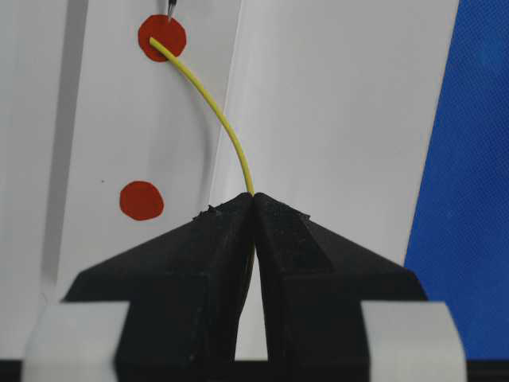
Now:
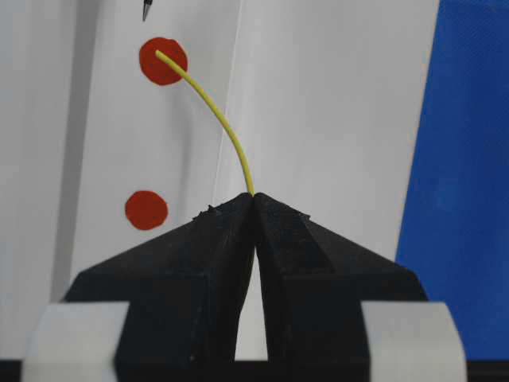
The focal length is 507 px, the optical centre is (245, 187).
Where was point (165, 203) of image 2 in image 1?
[183, 30]
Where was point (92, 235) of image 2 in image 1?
[100, 66]
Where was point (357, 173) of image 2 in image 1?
[393, 17]
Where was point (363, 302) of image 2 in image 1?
on the gripper
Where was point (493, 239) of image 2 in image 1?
out of view
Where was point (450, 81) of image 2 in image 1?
out of view
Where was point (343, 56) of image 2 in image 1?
out of view
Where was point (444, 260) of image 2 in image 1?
[484, 124]
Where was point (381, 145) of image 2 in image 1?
out of view
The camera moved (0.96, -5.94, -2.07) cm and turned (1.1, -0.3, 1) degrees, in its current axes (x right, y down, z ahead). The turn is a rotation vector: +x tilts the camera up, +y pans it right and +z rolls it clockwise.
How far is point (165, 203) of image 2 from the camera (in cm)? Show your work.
Same point in image 1: (183, 30)
Lens distortion: small
Without the rotation = (183, 30) rotated by (-1.1, 0.3, -1) degrees = (183, 42)
Parallax in y = 42 - 203 = -161 px
Pixels from centre = 42 - 187 = -145 px
Depth = (focal length * move down - pixels from centre * move ahead) / parallax = (507 * (-5.94) - (-145) * (-2.07)) / (-161) = (-3011.58 - 300.15) / (-161) = -3311.73 / (-161) = 20.6 cm
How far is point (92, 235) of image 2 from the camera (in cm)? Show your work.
Same point in image 1: (100, 66)
Lens distortion: small
Without the rotation = (100, 66) rotated by (-1.1, 0.3, -1) degrees = (101, 79)
Parallax in y = 79 - 235 = -156 px
Pixels from centre = 79 - 187 = -108 px
Depth = (focal length * move down - pixels from centre * move ahead) / parallax = (507 * (-5.94) - (-108) * (-2.07)) / (-156) = (-3011.58 - 223.56) / (-156) = -3235.14 / (-156) = 20.7 cm
